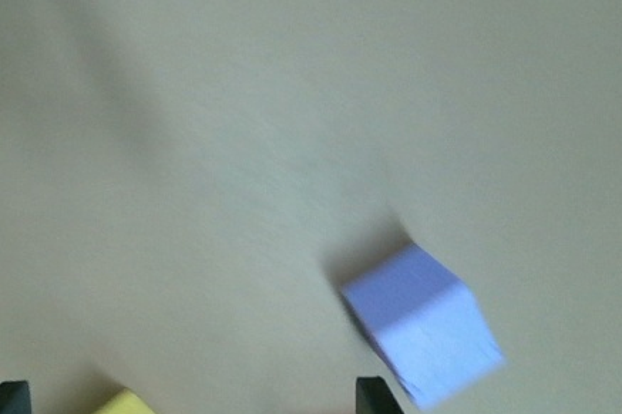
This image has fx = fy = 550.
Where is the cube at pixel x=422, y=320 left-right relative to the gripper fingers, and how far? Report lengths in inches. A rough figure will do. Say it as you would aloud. right five inches
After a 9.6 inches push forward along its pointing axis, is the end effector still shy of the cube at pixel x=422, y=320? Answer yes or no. no
